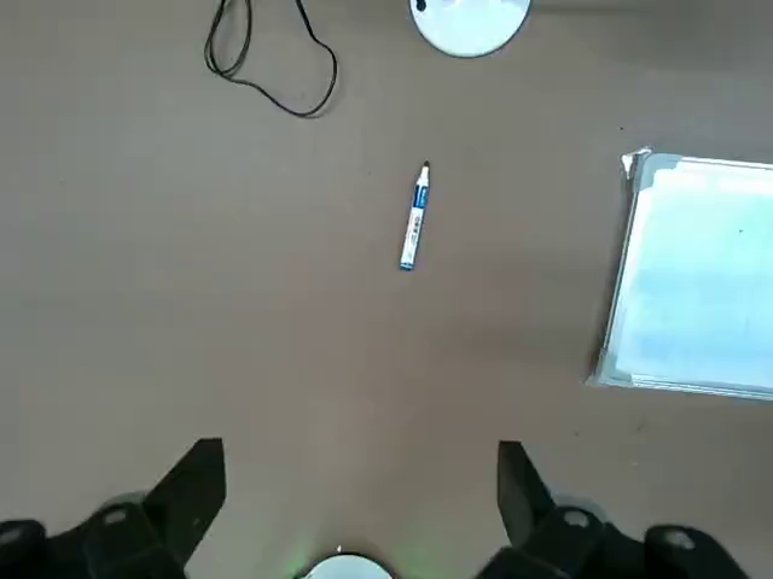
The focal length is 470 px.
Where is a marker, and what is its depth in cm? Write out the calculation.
Position in the image: (423, 183)
Edge pixels: (405, 270), (427, 162)
Apparent size = sqrt((427 - 405)^2 + (270 - 162)^2) = 110 px
True size ≈ 13.7 cm
Depth = focal length * true size / apparent size = 470 * 13.7 / 110 = 58.5 cm
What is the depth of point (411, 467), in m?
0.67
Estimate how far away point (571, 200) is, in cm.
58.3
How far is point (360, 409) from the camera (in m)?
0.65
